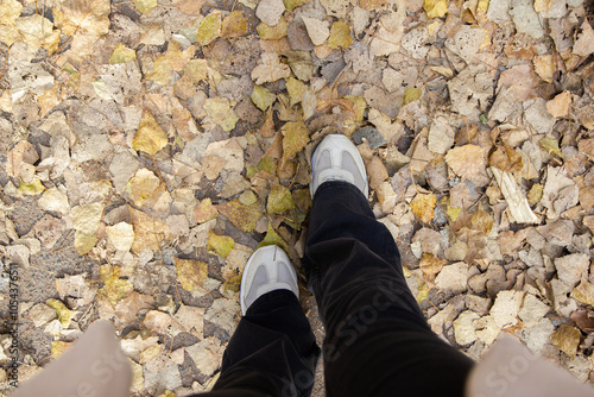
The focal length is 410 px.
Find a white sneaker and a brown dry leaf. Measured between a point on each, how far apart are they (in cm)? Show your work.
White sneaker: pixel (266, 275), depth ≈ 68.1 cm
Brown dry leaf: pixel (149, 136), depth ≈ 67.7 cm
Gap in the image plane ≈ 30.3 cm
Depth gap = 68.1 - 67.7 = 0.4 cm
Distance = √(gap in the image plane² + depth gap²) = √(30.3² + 0.4²) = 30.3 cm
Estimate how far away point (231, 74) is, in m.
0.694
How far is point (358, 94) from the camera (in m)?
0.694
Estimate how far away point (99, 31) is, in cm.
67.6
